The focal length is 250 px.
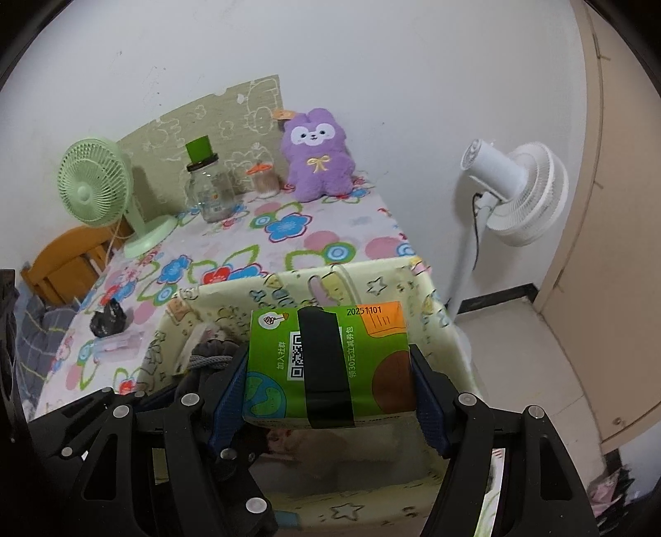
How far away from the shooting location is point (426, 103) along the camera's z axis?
488 millimetres

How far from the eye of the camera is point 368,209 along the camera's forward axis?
0.434 m

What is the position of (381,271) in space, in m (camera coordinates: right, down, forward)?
(0.036, -0.008, 0.173)

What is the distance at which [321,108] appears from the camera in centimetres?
48.4

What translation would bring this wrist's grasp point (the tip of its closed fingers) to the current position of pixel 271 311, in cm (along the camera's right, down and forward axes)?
(-2.9, -2.3, -1.0)

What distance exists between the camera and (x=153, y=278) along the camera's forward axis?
1.294ft

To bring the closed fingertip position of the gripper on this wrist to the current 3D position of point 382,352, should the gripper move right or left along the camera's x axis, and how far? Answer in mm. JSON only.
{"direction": "right", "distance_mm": 21}

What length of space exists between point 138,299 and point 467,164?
0.739m

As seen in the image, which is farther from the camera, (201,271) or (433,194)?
(433,194)

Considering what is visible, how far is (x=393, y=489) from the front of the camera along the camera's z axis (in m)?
0.092

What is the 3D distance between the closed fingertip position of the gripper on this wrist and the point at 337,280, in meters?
0.061

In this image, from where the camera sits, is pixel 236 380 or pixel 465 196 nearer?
pixel 236 380

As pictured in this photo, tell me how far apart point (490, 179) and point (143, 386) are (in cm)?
66.9

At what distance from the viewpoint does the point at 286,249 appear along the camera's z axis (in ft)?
1.242

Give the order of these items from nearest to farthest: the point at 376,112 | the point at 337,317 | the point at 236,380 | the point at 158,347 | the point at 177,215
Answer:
the point at 236,380 → the point at 337,317 → the point at 158,347 → the point at 376,112 → the point at 177,215

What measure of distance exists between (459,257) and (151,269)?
3.038 feet

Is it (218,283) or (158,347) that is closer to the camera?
(158,347)

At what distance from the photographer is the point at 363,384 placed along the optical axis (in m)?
0.093

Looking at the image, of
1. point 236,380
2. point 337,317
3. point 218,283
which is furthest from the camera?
point 218,283

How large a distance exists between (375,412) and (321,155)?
477 mm

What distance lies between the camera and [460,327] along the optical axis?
41.36 inches

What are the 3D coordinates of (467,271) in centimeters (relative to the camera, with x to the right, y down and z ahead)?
(41.3, -3.5, 67.5)

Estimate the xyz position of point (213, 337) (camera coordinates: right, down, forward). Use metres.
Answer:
(-0.087, 0.041, 0.176)

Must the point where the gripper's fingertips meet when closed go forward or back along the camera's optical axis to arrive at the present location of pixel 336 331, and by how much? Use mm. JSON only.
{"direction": "back", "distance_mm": 20}

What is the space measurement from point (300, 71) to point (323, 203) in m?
0.334

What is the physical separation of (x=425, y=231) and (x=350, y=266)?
66.1 cm

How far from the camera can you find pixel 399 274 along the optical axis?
0.175 metres
